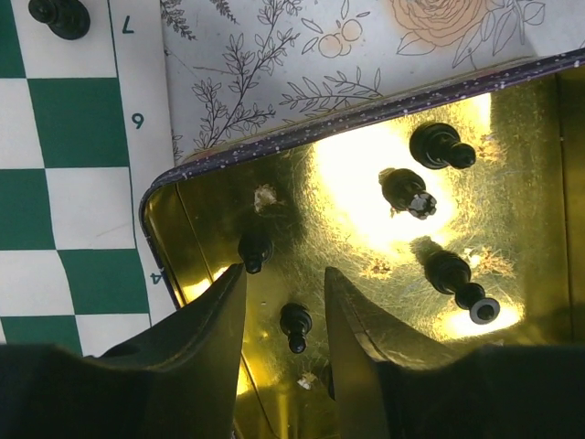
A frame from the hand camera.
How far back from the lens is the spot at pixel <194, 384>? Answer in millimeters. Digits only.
67

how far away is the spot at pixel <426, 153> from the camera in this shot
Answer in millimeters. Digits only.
164

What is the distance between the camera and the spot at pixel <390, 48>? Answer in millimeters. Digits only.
163

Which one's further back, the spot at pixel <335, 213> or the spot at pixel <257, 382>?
spot at pixel <257, 382>

